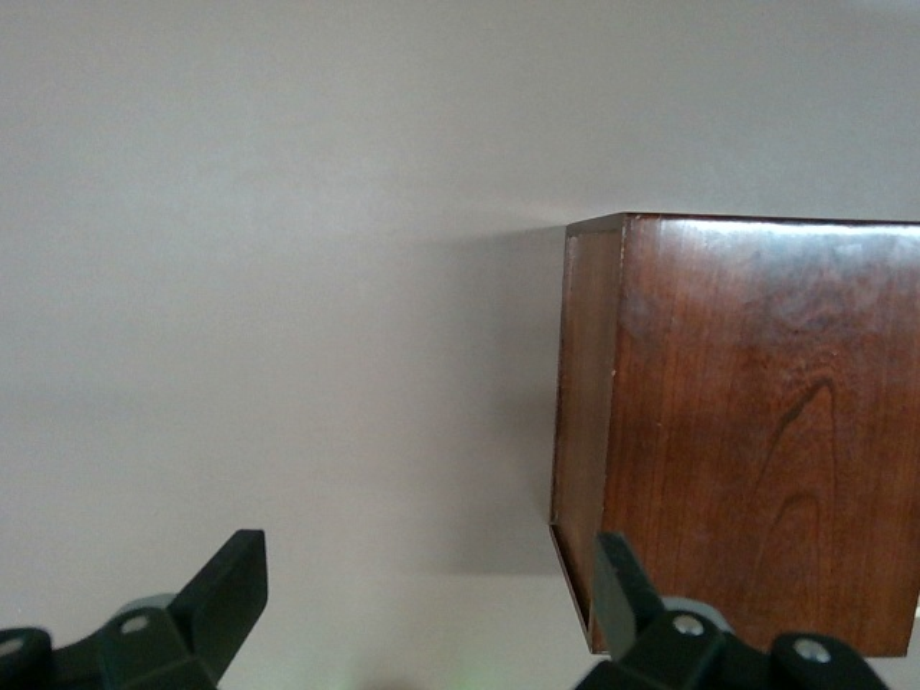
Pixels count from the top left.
Projected onto the approach axis, the distance from the fingertips to the block comes to 24cm.
Seen from the wrist camera, the block is offset from the fingertips by 21cm right.
